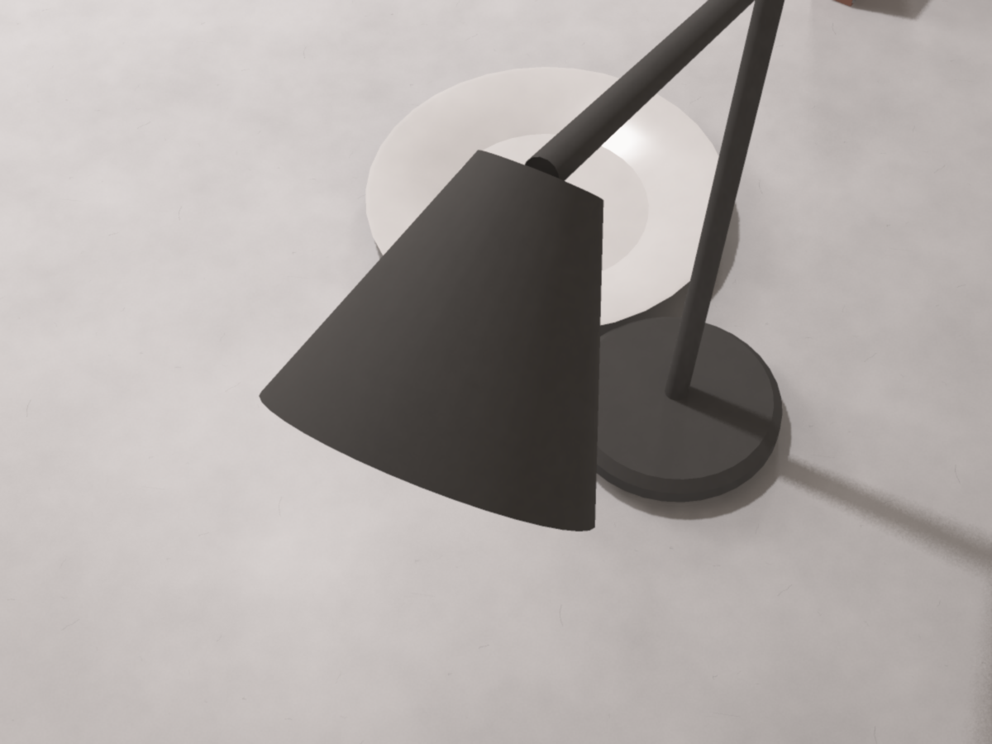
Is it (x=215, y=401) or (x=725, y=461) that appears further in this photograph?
(x=215, y=401)

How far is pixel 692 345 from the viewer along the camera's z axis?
2.327ft

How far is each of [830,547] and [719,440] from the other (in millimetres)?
74

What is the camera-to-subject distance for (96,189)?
0.85 meters

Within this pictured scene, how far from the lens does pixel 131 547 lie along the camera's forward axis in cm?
70.9

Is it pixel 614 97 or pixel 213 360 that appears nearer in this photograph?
pixel 614 97

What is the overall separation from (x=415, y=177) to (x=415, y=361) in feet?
1.52

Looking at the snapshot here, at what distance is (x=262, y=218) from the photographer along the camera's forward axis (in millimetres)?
838

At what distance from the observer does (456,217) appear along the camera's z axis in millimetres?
406

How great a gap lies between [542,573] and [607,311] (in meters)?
0.15

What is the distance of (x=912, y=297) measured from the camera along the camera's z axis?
79.3 cm

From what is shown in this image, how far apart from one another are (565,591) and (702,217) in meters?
0.24

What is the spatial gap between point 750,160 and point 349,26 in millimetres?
276

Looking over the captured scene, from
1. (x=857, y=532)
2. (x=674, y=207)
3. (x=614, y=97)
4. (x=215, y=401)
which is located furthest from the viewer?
(x=674, y=207)

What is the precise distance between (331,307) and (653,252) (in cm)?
18.0

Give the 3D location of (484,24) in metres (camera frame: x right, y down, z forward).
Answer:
(-0.007, -0.224, 0.936)

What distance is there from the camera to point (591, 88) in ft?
2.88

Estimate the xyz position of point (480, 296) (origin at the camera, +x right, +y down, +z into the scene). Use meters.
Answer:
(-0.004, -0.021, 0.396)

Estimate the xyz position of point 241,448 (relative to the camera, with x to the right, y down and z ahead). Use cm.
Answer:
(-13.0, 3.9, 74.2)

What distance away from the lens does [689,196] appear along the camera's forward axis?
82.5 centimetres

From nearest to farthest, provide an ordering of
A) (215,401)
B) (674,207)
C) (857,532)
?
1. (857,532)
2. (215,401)
3. (674,207)

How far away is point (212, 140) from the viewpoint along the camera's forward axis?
877 millimetres

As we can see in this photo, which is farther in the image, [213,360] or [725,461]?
[213,360]
